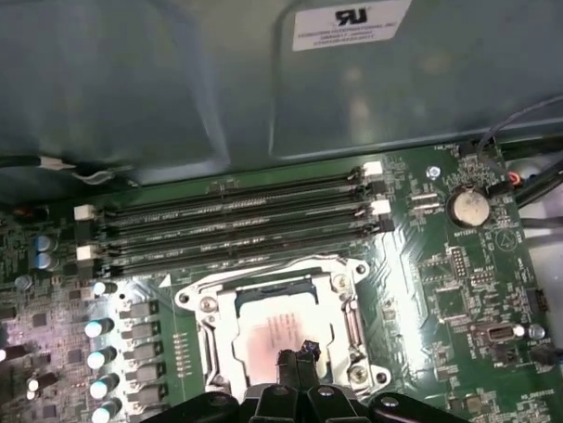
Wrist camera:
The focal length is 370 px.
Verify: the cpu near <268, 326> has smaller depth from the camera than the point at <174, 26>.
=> No.
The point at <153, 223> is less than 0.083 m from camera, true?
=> No.
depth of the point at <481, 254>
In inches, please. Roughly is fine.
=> 8 in.
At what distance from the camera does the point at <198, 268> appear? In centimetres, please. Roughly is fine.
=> 20 cm.
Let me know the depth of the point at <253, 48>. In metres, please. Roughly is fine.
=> 0.10 m.
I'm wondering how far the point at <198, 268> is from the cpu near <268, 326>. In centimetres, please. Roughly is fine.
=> 5 cm.
